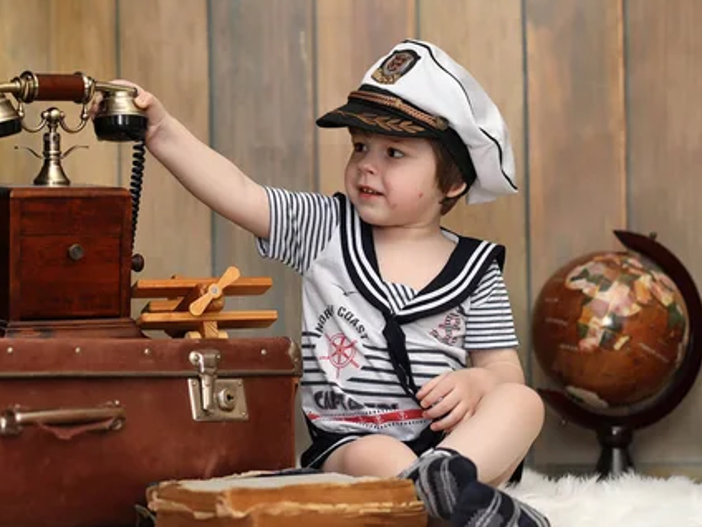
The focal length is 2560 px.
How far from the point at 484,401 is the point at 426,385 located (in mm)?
135

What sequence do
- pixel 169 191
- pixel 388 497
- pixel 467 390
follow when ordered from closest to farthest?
pixel 388 497, pixel 467 390, pixel 169 191

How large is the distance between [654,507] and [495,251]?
914 mm

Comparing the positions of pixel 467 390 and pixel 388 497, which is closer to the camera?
pixel 388 497

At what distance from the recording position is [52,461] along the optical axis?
408 centimetres

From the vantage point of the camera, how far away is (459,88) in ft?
16.7

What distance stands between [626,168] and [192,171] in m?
1.78

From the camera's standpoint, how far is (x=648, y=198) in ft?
21.2

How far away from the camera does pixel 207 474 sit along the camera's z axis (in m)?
4.36

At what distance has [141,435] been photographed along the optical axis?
4.24m

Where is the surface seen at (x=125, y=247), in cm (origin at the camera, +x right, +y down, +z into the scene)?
(-40, -3, 452)

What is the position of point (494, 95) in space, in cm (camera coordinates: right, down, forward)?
(36, -42, 646)

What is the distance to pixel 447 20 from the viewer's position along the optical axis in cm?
645

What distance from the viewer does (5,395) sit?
4.04 m

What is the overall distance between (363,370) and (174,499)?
1.05m

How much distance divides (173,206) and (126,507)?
7.36ft

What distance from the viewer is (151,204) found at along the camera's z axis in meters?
6.36

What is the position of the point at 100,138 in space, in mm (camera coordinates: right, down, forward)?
(-472, -235, 4815)

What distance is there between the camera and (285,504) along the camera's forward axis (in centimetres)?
382

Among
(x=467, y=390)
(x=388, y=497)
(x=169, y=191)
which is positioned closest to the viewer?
(x=388, y=497)

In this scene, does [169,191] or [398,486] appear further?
[169,191]

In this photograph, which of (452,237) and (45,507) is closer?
(45,507)

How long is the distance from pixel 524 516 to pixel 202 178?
4.24ft
